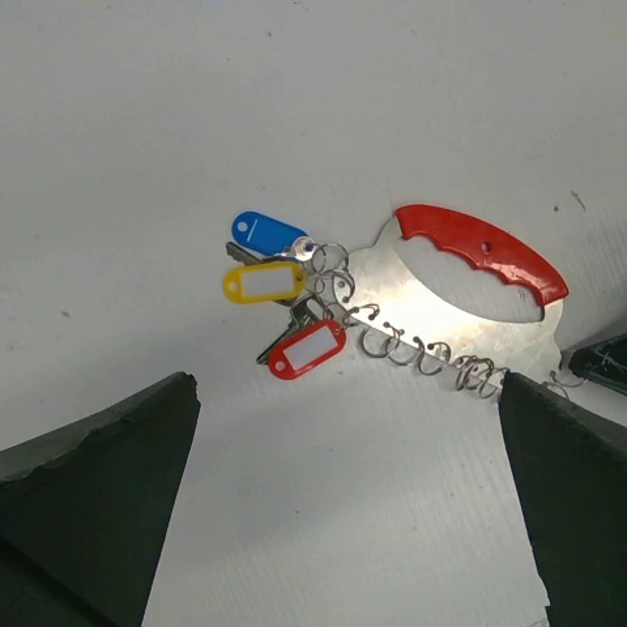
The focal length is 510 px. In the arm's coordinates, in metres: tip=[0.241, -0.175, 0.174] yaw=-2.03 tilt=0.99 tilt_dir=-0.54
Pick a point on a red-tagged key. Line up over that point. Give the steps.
Red-tagged key: at (303, 352)
Spot straight below the gripper: (319, 376)
Gap right in the picture ~ -0.010 m
Gap up in the picture ~ 0.014 m
Picture right, in the arm's axes = (cos(yaw), sin(yaw)) = (cos(-2.03), sin(-2.03)) = (-0.443, -0.896)
Picture up, in the arm's axes = (-sin(yaw), cos(yaw)) = (0.896, -0.443)
Move = gap right * picture right + gap up * picture up = -0.010 * (-0.443, -0.896) + 0.014 * (0.896, -0.443) = (0.017, 0.003) m
Target = tip + move = (0.241, -0.175) + (0.017, 0.003) = (0.258, -0.172) m
Length of the move = sqrt(0.017**2 + 0.003**2) = 0.017 m
Lined up before moving (within 0.02 m)? 0.017 < 0.02, so yes
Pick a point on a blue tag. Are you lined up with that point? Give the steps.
Blue tag: at (257, 231)
Spot straight below the gripper: (319, 376)
Gap right in the picture ~ -0.039 m
Gap up in the picture ~ 0.085 m
Picture right, in the arm's axes = (cos(yaw), sin(yaw)) = (cos(-2.03), sin(-2.03)) = (-0.443, -0.896)
Picture up, in the arm's axes = (-sin(yaw), cos(yaw)) = (0.896, -0.443)
Move = gap right * picture right + gap up * picture up = -0.039 * (-0.443, -0.896) + 0.085 * (0.896, -0.443) = (0.093, -0.003) m
Target = tip + move = (0.241, -0.175) + (0.093, -0.003) = (0.334, -0.178) m
Length of the move = sqrt(0.093**2 + (-0.003)**2) = 0.093 m
Lined up (within 0.02 m)? 0.093 >= 0.02, so no
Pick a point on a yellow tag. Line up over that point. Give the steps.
Yellow tag: at (274, 280)
Spot straight below the gripper: (319, 376)
Gap right in the picture ~ -0.028 m
Gap up in the picture ~ 0.056 m
Picture right, in the arm's axes = (cos(yaw), sin(yaw)) = (cos(-2.03), sin(-2.03)) = (-0.443, -0.896)
Picture up, in the arm's axes = (-sin(yaw), cos(yaw)) = (0.896, -0.443)
Move = gap right * picture right + gap up * picture up = -0.028 * (-0.443, -0.896) + 0.056 * (0.896, -0.443) = (0.063, 0.000) m
Target = tip + move = (0.241, -0.175) + (0.063, 0.000) = (0.304, -0.175) m
Length of the move = sqrt(0.063**2 + 0.000**2) = 0.063 m
Lined up before moving (within 0.02 m)? 0.063 >= 0.02, so no
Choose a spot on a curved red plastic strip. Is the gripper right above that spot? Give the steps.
Curved red plastic strip: at (489, 248)
Spot straight below the gripper: (319, 376)
Gap right in the picture ~ 0.103 m
Gap up in the picture ~ 0.079 m
Picture right, in the arm's axes = (cos(yaw), sin(yaw)) = (cos(-2.03), sin(-2.03)) = (-0.443, -0.896)
Picture up, in the arm's axes = (-sin(yaw), cos(yaw)) = (0.896, -0.443)
Move = gap right * picture right + gap up * picture up = 0.103 * (-0.443, -0.896) + 0.079 * (0.896, -0.443) = (0.025, -0.127) m
Target = tip + move = (0.241, -0.175) + (0.025, -0.127) = (0.266, -0.302) m
Length of the move = sqrt(0.025**2 + (-0.127)**2) = 0.129 m
Lined up (within 0.02 m)? 0.129 >= 0.02, so no
